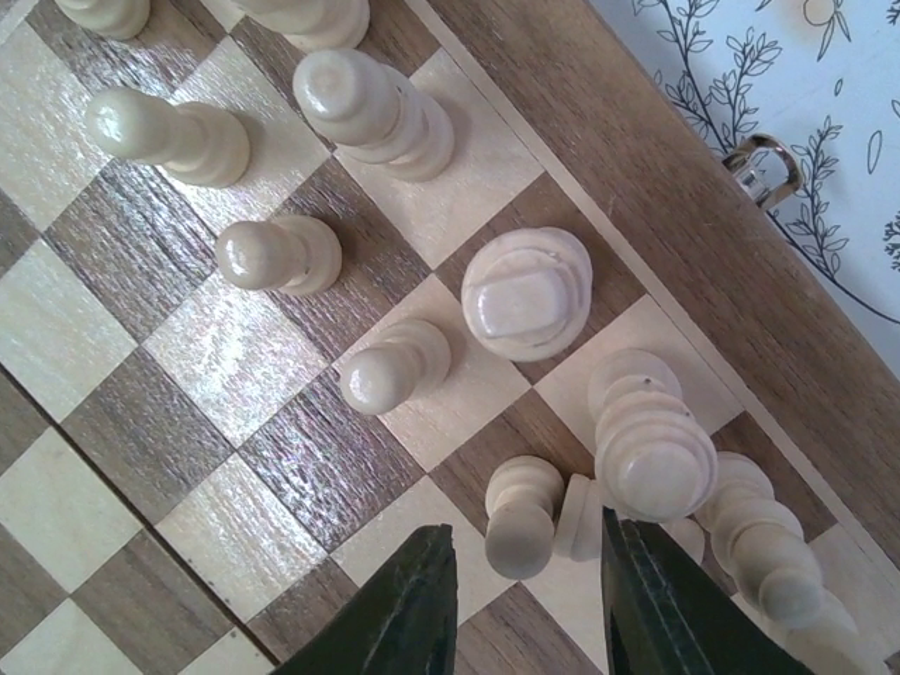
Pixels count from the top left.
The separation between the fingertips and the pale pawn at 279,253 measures 7 cm.
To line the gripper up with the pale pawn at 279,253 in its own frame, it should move 4 cm to the left and 4 cm up.
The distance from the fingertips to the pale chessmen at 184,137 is 9 cm.
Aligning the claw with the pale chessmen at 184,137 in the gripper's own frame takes 6 cm to the left and 6 cm up.
